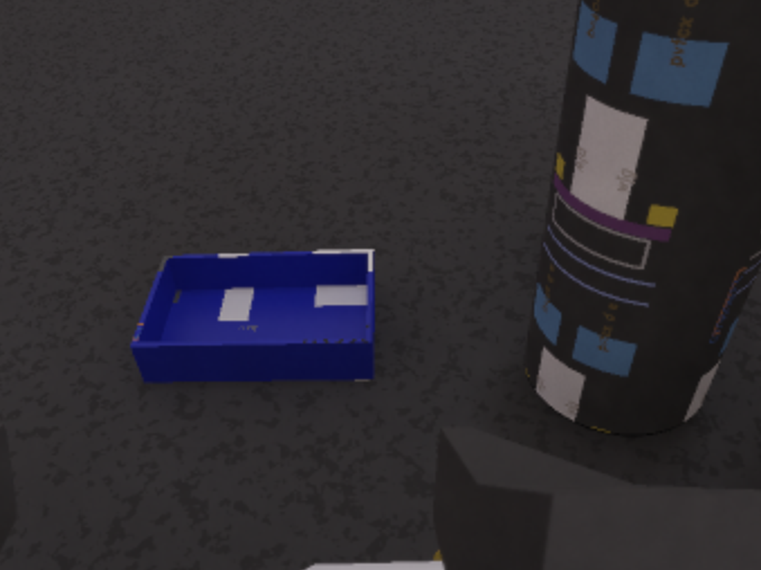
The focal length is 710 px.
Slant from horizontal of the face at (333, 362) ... 90 deg
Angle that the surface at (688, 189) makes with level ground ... 90 deg
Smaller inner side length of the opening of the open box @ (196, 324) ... 4 centimeters
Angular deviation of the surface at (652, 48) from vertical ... 0 deg
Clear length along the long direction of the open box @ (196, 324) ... 7 centimeters
